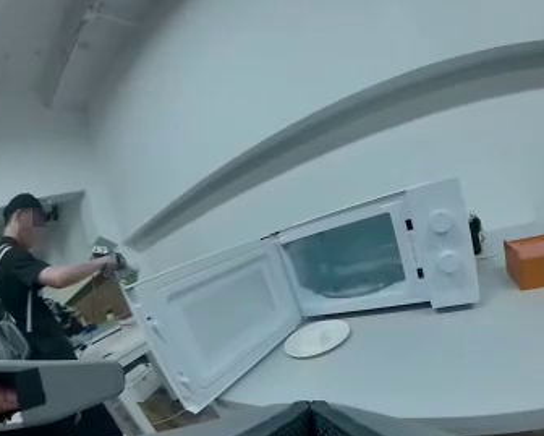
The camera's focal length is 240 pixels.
<question>Is the spot at 180,315 or the spot at 431,115 the nearer one?</question>
<answer>spot at 180,315</answer>
<question>The spot at 405,179 or the spot at 284,303, which one's closer?</question>
<answer>spot at 284,303</answer>
<question>Estimate depth: the spot at 240,138. I need it in mm. Digits only.</question>
<answer>1348</answer>
<question>Is it the spot at 178,402 or the spot at 382,318 that's closer to the camera?</question>
<answer>spot at 382,318</answer>
<question>Length of the straight line joining the spot at 240,138 and the spot at 405,179 (mm)? Digits only.</question>
<answer>862</answer>
<question>Kindly provide the distance between the spot at 178,402 and the spot at 180,315. I need it in mm. Digits only.</question>
<answer>2038</answer>
